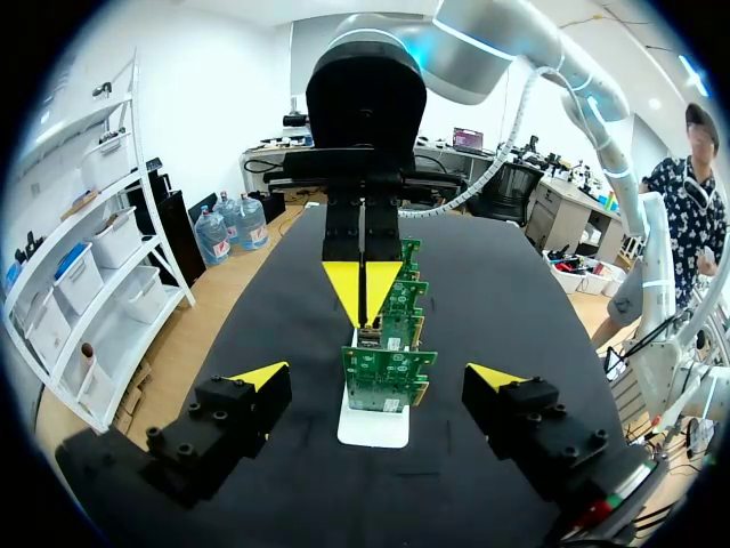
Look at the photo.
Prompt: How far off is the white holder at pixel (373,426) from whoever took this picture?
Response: 24 cm

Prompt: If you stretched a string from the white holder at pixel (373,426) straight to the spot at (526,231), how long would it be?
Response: 229 cm

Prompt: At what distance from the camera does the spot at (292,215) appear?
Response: 245 cm

